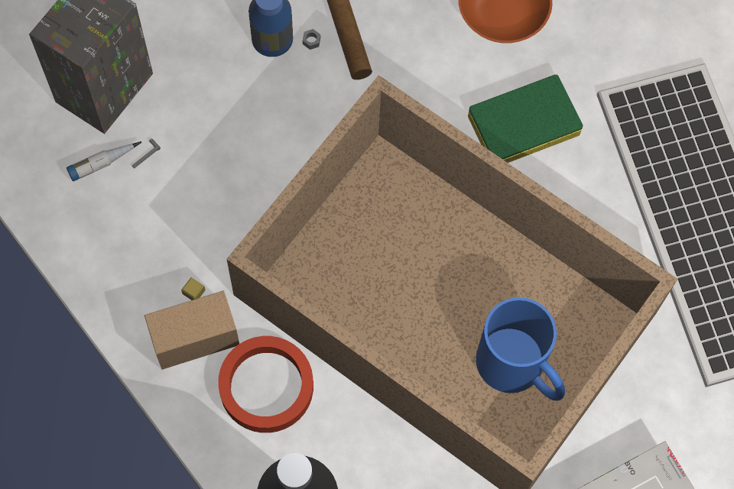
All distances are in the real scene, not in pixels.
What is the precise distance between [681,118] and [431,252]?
32.5 centimetres

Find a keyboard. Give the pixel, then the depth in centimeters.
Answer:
(684, 199), 178.0 centimeters

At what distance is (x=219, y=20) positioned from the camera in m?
1.864

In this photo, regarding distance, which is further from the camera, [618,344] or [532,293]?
[532,293]

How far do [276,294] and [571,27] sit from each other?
0.509m

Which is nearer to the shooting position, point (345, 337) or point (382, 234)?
point (345, 337)

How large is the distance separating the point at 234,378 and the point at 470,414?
255 millimetres

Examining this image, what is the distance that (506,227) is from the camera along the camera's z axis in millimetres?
1780

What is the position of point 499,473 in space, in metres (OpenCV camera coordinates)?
(0.134, 0.232, 1.628)

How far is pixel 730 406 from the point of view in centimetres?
171.9

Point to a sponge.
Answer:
(526, 119)

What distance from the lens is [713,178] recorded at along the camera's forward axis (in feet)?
5.870

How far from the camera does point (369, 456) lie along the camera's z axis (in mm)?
1694

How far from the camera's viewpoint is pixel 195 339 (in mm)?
1670

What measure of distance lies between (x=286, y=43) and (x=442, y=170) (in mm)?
235

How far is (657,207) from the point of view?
177.6cm

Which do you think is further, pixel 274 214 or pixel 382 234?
pixel 382 234

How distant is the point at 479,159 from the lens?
1.685m

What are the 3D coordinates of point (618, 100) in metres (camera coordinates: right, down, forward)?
(0.284, -0.163, 1.819)
